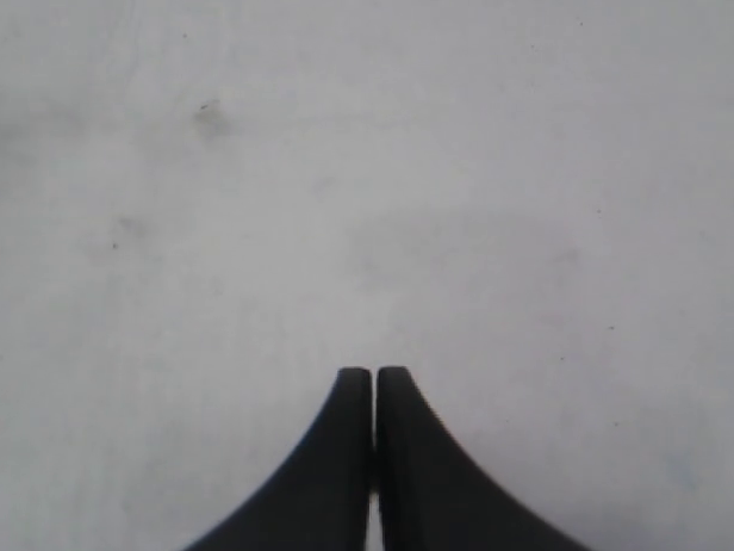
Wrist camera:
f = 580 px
<question>Tell me how far it is between the spot at <490, 396> and the spot at <368, 194>.
a) 9.2 cm
b) 5.4 cm</question>
<answer>a</answer>
<question>I want to know how far the spot at <298, 172> is from the camera.
a) 40.8 cm
b) 23.7 cm</question>
<answer>b</answer>
<question>Is the spot at <25, 48> out past 40 cm from the camera?
a) Yes
b) No</question>
<answer>b</answer>
<question>I want to know how far the spot at <666, 345> is from the camera.
a) 40.8 cm
b) 78.3 cm
c) 21.3 cm
d) 11.1 cm</question>
<answer>c</answer>
<question>Range to the spot at <53, 469>?
a) 9.3 cm
b) 30.0 cm
c) 16.7 cm</question>
<answer>c</answer>
<question>Which of the spot at <368, 194> and the spot at <490, 396> is at the greater distance from the camera?
a) the spot at <490, 396>
b) the spot at <368, 194></question>
<answer>b</answer>
